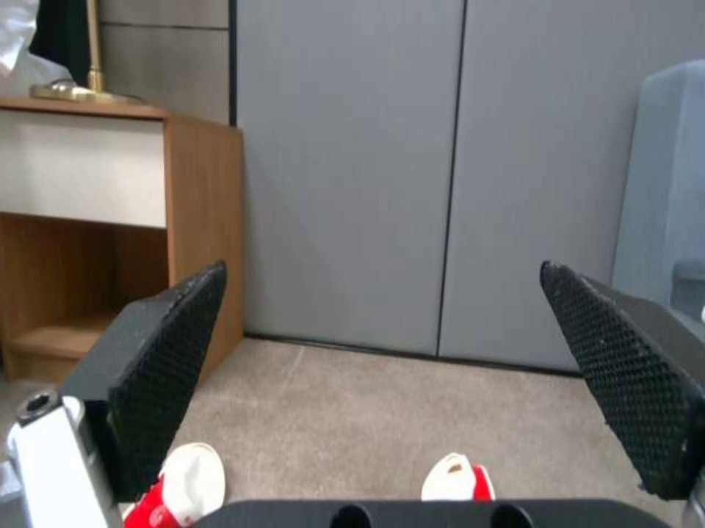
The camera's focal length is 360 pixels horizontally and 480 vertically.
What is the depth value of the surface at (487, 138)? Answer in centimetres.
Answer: 83.7 centimetres
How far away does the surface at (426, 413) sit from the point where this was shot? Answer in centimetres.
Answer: 76.4 centimetres
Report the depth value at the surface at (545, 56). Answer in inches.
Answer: 30.8 inches
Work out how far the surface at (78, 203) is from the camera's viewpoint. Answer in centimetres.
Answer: 64.9 centimetres
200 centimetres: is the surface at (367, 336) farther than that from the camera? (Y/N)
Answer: N
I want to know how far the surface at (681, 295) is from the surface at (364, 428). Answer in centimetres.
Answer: 61.7 centimetres
